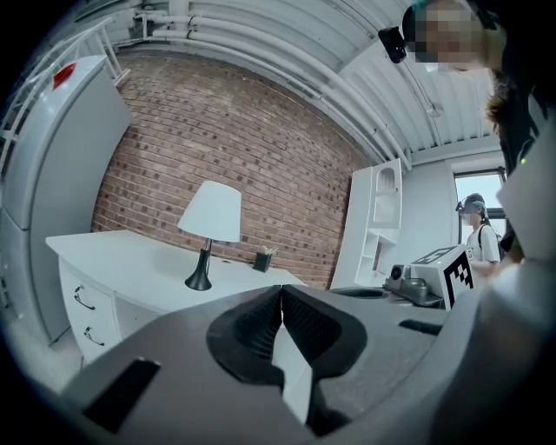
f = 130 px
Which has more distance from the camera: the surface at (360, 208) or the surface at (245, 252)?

the surface at (360, 208)

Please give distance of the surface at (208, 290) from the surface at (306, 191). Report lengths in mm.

1044 mm

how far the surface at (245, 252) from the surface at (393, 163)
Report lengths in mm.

1502 mm

